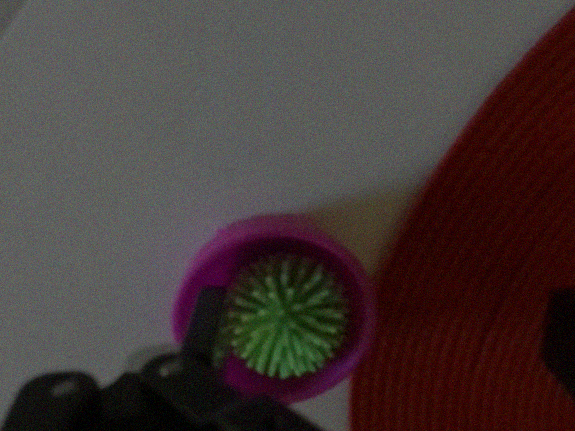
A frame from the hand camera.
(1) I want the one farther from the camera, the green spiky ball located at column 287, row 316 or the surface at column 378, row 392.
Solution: the surface at column 378, row 392
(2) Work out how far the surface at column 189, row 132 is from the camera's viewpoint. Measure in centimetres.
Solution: 18.8 cm
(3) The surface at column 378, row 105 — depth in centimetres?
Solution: 18.9 cm
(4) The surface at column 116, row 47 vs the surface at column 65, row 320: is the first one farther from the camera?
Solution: no
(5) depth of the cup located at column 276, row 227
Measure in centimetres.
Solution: 17.7 cm
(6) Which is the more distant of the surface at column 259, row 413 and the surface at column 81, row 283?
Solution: the surface at column 81, row 283
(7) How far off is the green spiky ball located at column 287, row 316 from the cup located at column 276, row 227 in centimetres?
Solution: 2.6 cm
